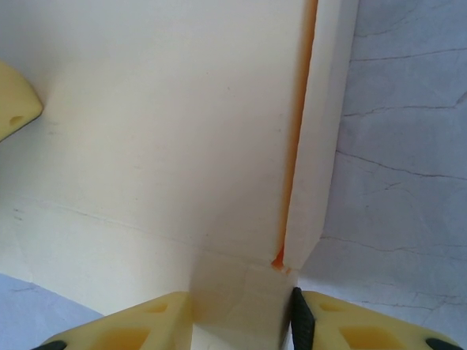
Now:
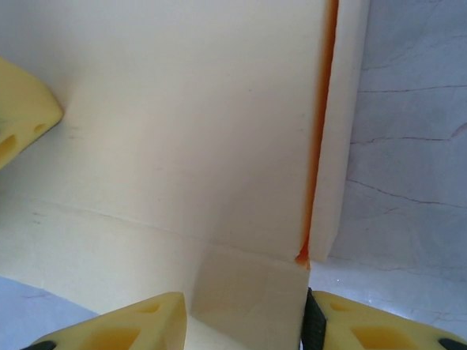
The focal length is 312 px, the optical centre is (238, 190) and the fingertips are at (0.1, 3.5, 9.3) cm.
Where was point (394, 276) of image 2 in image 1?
[397, 257]
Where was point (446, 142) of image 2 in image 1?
[451, 110]
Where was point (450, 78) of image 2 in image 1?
[454, 41]
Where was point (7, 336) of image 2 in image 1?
out of view
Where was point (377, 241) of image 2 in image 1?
[378, 220]
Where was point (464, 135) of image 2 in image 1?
out of view
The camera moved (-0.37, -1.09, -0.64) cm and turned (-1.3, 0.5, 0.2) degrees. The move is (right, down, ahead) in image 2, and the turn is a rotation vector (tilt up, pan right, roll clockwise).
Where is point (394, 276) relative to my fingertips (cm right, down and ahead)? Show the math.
Same point in image 1: (397, 257)
Lens distortion: small
Corrected for the turn = (397, 257) rotated by (1.3, -0.5, -0.2) degrees = (393, 249)
Shift in y = 249 - 276 = -27 px
Pixels from centre = 249 - 190 = 59 px
Depth = (focal length * move down - pixels from centre * move ahead) / shift = (312 * (-1.09) - 59 * (-0.64)) / (-27) = (-340.08 - (-37.76)) / (-27) = -302.32 / (-27) = 11.2 cm
Right of the camera = (x - centre x) * depth / focal length = (394 - 238) * 11.2 / 312 = 5.6 cm
Down from the camera = (y - centre y) * depth / focal length = (276 - 190) * 11.2 / 312 = 3.1 cm
Offset = (right, down, depth) - fingertips = (5.6, 3.1, 11.2) - (0.1, 3.5, 9.3) = (5.5, -0.4, 1.9) cm
Between the fingers? no
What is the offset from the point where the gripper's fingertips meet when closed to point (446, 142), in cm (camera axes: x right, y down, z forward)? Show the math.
Same point in image 1: (451, 110)
Lens distortion: small
Corrected for the turn = (451, 110) rotated by (1.3, -0.5, -0.2) degrees = (448, 102)
Shift in y = 102 - 142 = -40 px
Pixels from centre = 102 - 190 = -88 px
Depth = (focal length * move down - pixels from centre * move ahead) / shift = (312 * (-1.09) - (-88) * (-0.64)) / (-40) = (-340.08 - 56.32) / (-40) = -396.4 / (-40) = 9.9 cm
Right of the camera = (x - centre x) * depth / focal length = (446 - 238) * 9.9 / 312 = 6.6 cm
Down from the camera = (y - centre y) * depth / focal length = (142 - 190) * 9.9 / 312 = -1.5 cm
Offset = (right, down, depth) - fingertips = (6.6, -1.5, 9.9) - (0.1, 3.5, 9.3) = (6.5, -5.0, 0.6) cm
Between the fingers? no
